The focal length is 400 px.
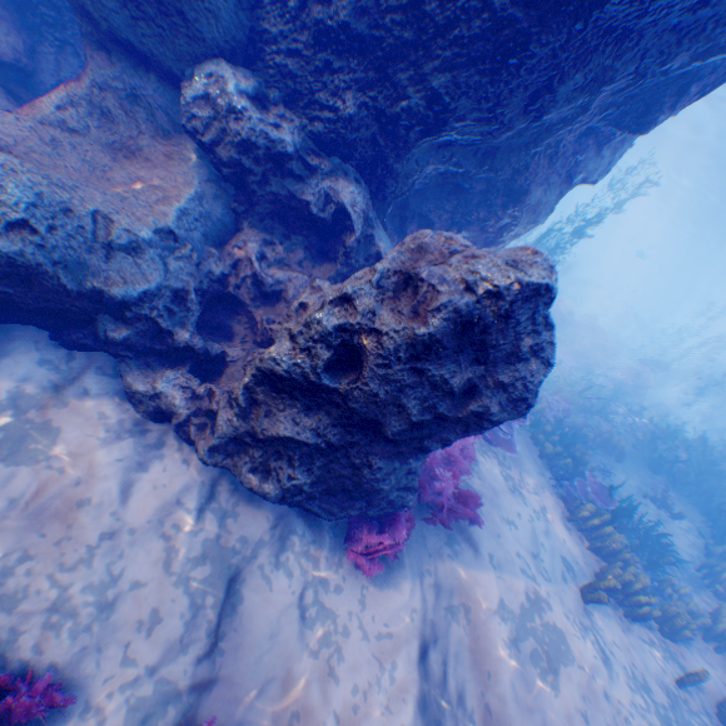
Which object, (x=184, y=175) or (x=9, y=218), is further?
(x=184, y=175)

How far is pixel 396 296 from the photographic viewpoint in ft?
11.9

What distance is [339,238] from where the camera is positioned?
18.5 ft

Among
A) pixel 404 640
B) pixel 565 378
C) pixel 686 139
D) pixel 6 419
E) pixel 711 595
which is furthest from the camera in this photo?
pixel 686 139

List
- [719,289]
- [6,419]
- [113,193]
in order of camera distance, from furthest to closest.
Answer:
[719,289] → [113,193] → [6,419]

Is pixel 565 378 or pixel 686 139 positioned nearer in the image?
pixel 565 378

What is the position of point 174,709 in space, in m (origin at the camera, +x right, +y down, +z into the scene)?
(-1.65, 3.03, 3.43)

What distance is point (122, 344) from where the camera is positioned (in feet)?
15.1

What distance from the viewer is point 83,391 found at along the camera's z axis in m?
4.69

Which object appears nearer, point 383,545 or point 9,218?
point 9,218

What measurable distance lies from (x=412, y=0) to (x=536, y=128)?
2207 millimetres

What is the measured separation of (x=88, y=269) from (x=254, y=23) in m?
3.52

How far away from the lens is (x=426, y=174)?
622 centimetres

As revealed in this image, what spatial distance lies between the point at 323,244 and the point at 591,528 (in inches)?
331

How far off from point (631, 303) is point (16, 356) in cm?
7407

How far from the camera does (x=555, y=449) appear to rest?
1038 cm

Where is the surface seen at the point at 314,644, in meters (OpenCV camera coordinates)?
(-0.54, 3.10, 4.37)

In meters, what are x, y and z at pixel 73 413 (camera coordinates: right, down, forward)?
(-3.32, 0.58, 4.50)

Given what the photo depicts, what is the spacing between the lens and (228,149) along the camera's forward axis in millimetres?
4809

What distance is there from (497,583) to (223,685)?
13.5 feet

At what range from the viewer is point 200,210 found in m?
4.99

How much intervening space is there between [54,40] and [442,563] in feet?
31.5

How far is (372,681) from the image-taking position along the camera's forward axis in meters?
4.46
